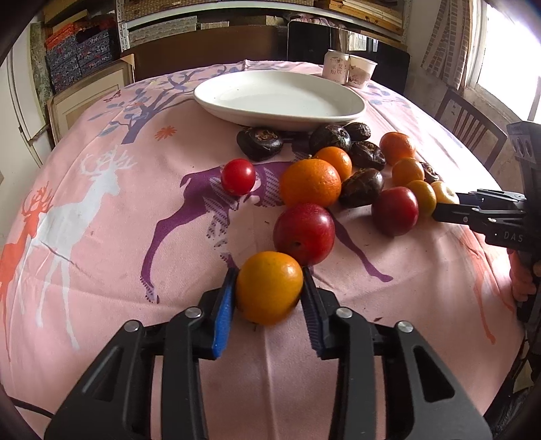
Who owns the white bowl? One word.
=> Unknown
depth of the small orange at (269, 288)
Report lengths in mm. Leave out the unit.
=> 95
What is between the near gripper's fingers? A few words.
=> A round orange fruit
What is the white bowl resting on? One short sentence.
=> The white bowl is on the table covered with a pink tablecloth.
